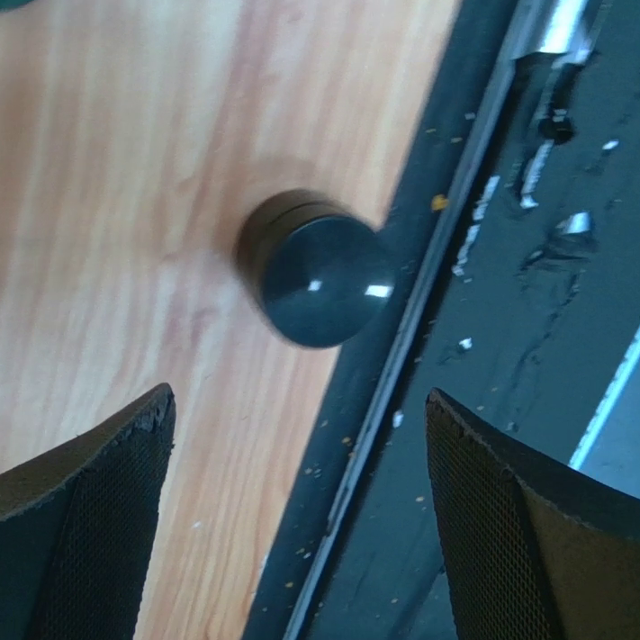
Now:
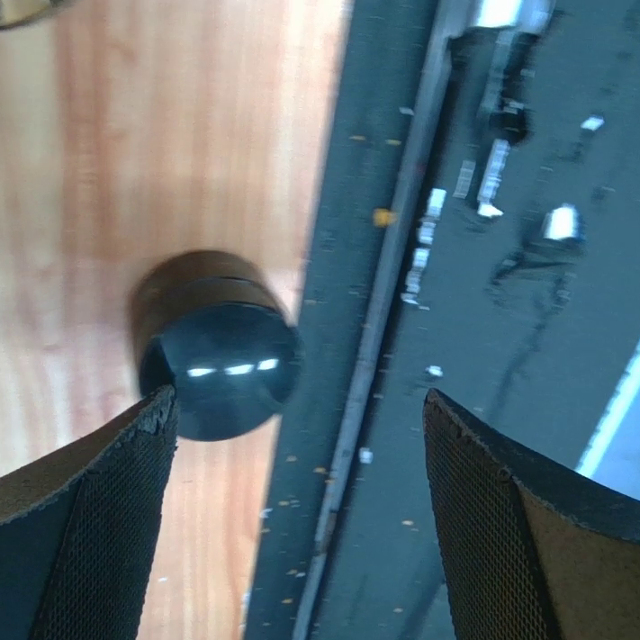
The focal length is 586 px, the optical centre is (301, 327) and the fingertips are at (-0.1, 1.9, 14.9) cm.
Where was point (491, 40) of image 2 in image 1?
[547, 63]
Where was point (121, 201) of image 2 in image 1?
[259, 134]
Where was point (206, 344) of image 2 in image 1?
[319, 252]
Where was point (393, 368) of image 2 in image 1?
[434, 334]
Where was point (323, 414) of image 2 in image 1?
[359, 382]
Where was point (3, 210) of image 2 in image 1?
[168, 119]
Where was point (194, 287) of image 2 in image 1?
[305, 210]
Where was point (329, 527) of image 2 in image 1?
[342, 505]
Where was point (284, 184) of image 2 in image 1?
[382, 147]
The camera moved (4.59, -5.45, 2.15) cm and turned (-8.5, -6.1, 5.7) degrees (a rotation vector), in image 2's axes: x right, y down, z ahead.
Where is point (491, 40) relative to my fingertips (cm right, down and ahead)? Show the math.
In image 1: (547, 63)
Lens distortion: small
Without the rotation = (547, 63) rotated by (8.5, 6.1, -5.7) degrees = (614, -99)
Shift in y = -99 - 40 = -139 px
Pixels from centre = -99 - 327 = -426 px
Depth = (focal length * move down - pixels from centre * move ahead) / shift = (586 * (-5.45) - (-426) * 2.15) / (-139) = (-3193.7 - (-915.9)) / (-139) = -2277.8 / (-139) = 16.4 cm
Right of the camera = (x - centre x) * depth / focal length = (491 - 301) * 16.4 / 586 = 5.3 cm
Down from the camera = (y - centre y) * depth / focal length = (40 - 327) * 16.4 / 586 = -8.0 cm
Offset = (right, down, depth) - fingertips = (5.3, -8.0, 16.4) - (-0.1, 1.9, 14.9) = (5.4, -9.9, 1.5) cm
Between the fingers? no
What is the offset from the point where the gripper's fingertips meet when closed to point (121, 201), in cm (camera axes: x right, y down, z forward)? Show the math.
In image 1: (259, 134)
Lens distortion: small
Without the rotation = (259, 134) rotated by (8.5, 6.1, -5.7) degrees = (296, 35)
Shift in x = 296 - 121 = 175 px
Pixels from centre = 296 - 301 = -5 px
Depth = (focal length * move right - pixels from centre * move ahead) / shift = (586 * 4.59 - (-5) * 2.15) / 175 = (2689.74 - (-10.75)) / 175 = 2700.49 / 175 = 15.4 cm
Right of the camera = (x - centre x) * depth / focal length = (121 - 301) * 15.4 / 586 = -4.7 cm
Down from the camera = (y - centre y) * depth / focal length = (201 - 327) * 15.4 / 586 = -3.3 cm
Offset = (right, down, depth) - fingertips = (-4.7, -3.3, 15.4) - (-0.1, 1.9, 14.9) = (-4.6, -5.2, 0.5) cm
Between the fingers? no
